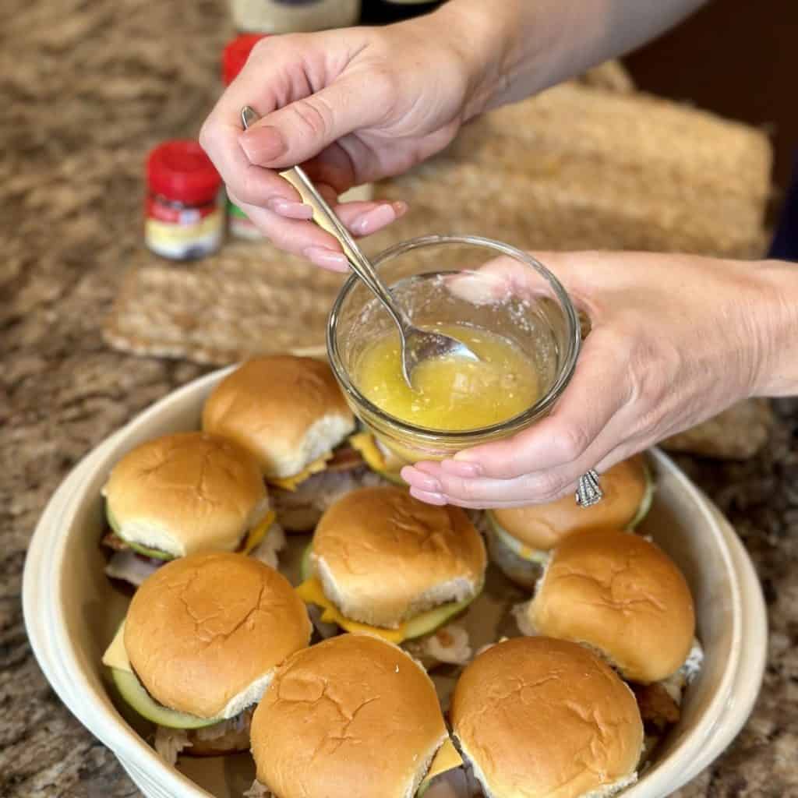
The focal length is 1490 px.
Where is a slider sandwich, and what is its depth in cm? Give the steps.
Location: (622, 616)
Endpoints: (559, 545), (686, 685)
Size in pixels = sqrt((686 - 559)**2 + (685 - 545)**2) = 189 px
Actual size ~ 7.6 cm
Distance from the camera = focal length * actual size / size in pixels = 1490 * 7.6 / 189 = 59.9 cm
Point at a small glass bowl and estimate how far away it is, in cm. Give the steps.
Location: (457, 300)
Endpoints: (330, 358), (569, 300)
Size in pixels = sqrt((569 - 330)**2 + (358 - 300)**2) = 246 px
Actual size ~ 10.0 cm
Distance from the camera = focal length * actual size / size in pixels = 1490 * 10.0 / 246 = 60.6 cm
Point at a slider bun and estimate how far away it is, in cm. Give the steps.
Location: (212, 632)
Endpoints: (131, 664), (298, 598)
Size in pixels = sqrt((298 - 131)**2 + (664 - 598)**2) = 180 px
Actual size ~ 6.9 cm
Distance from the camera = focal length * actual size / size in pixels = 1490 * 6.9 / 180 = 57.1 cm
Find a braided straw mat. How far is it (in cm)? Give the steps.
Location: (483, 192)
Endpoints: (104, 326), (760, 135)
Size in pixels = sqrt((760 - 104)**2 + (326 - 135)**2) = 683 px
Actual size ~ 40.2 cm
Distance from the camera = focal length * actual size / size in pixels = 1490 * 40.2 / 683 = 87.7 cm
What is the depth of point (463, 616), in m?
0.639
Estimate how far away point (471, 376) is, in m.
0.595
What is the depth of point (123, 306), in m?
0.770
